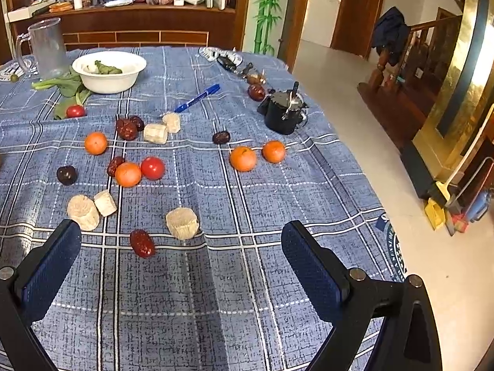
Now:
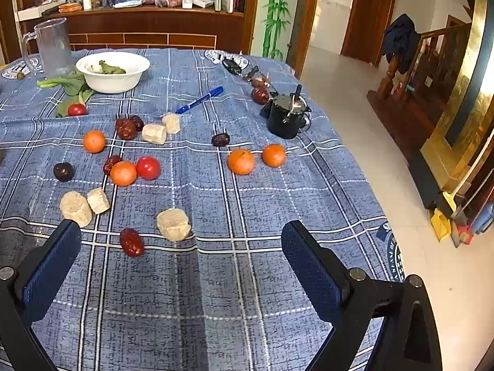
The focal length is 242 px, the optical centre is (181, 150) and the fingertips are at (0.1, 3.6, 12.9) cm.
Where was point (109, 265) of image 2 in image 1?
[121, 267]
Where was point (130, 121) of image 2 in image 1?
[130, 122]
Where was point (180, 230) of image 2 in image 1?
[189, 228]
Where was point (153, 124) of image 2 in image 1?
[154, 124]
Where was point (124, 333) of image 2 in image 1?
[141, 333]
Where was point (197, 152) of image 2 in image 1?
[199, 150]
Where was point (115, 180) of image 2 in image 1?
[120, 181]
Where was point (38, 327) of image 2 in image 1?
[53, 333]
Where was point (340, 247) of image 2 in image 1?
[342, 238]
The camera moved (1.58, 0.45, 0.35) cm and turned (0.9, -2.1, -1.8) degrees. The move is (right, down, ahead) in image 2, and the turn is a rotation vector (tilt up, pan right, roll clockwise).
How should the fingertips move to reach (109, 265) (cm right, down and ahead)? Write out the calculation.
Match in image 1: (121, 267)
Lens distortion: too large to triangulate
Depth ≈ 21.6 cm
Right of the camera ≈ -7.2 cm
Down from the camera ≈ 11.5 cm
From the fingertips = (right, down, depth) - fingertips = (-7.2, 11.5, 21.6) - (0.1, 3.6, 12.9) = (-7.3, 7.9, 8.7) cm
Between the fingers? no
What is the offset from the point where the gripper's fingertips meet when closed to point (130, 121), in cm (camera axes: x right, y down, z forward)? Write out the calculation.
Match in image 1: (130, 122)
Lens distortion: too large to triangulate
Depth ≈ 36.1 cm
Right of the camera = (x - centre x) * depth / focal length = (130 - 181) * 36.1 / 242 = -7.6 cm
Down from the camera = (y - centre y) * depth / focal length = (121 - 150) * 36.1 / 242 = -4.3 cm
From the fingertips = (right, down, depth) - fingertips = (-7.6, -4.3, 36.1) - (0.1, 3.6, 12.9) = (-7.7, -7.9, 23.2) cm
Between the fingers? no
